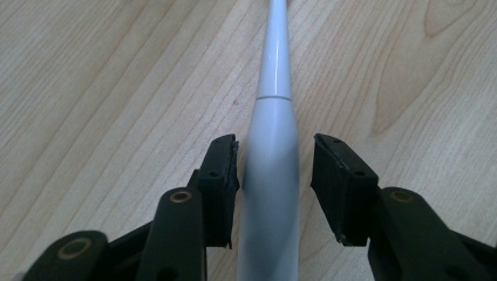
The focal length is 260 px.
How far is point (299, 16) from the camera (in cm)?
12.8
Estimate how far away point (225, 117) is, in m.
0.124
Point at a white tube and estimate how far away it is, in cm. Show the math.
Pixel: (267, 248)
Edge pixels: (247, 140), (297, 140)
Size in the image = 297 − 247 = 50 px
Physical size ≈ 1.8 cm
Distance from the camera = focal length × physical size ÷ size in the image = 260 × 1.8 ÷ 50 = 9.4 cm
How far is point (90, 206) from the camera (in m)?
0.122
